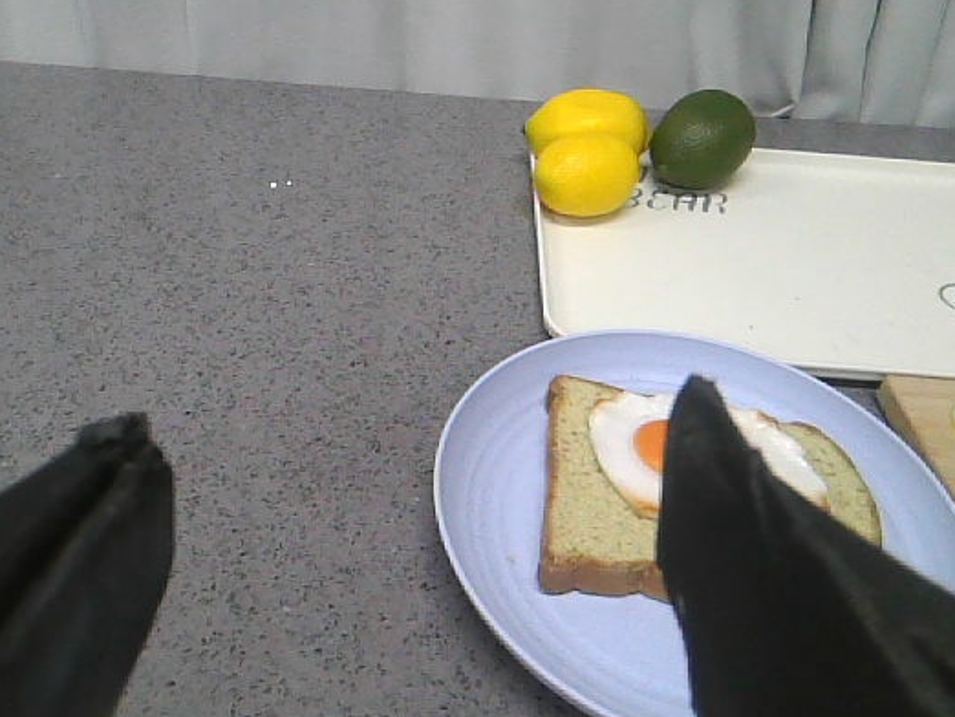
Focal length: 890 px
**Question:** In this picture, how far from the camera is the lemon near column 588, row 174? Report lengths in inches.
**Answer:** 23.2 inches

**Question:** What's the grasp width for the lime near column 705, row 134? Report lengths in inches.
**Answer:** 3.0 inches

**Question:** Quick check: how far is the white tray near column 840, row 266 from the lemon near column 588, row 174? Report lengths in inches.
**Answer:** 6.9 inches

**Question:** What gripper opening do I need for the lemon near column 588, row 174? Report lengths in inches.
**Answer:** 2.7 inches

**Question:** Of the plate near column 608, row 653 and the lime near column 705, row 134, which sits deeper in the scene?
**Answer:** the lime

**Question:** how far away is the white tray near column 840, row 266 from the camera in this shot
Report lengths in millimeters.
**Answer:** 590 millimeters

